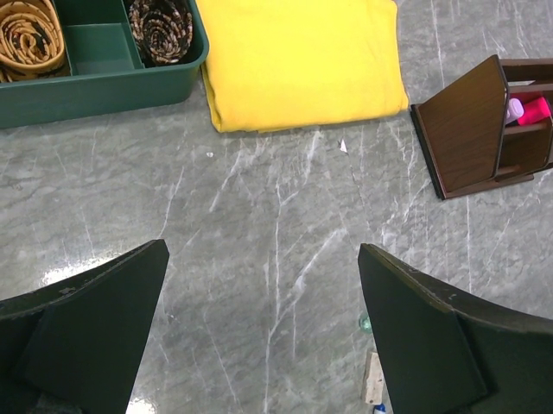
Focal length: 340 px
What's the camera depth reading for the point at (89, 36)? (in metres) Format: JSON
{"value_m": 0.369}
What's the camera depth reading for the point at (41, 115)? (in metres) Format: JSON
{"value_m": 0.318}
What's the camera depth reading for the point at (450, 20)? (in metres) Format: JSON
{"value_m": 0.582}
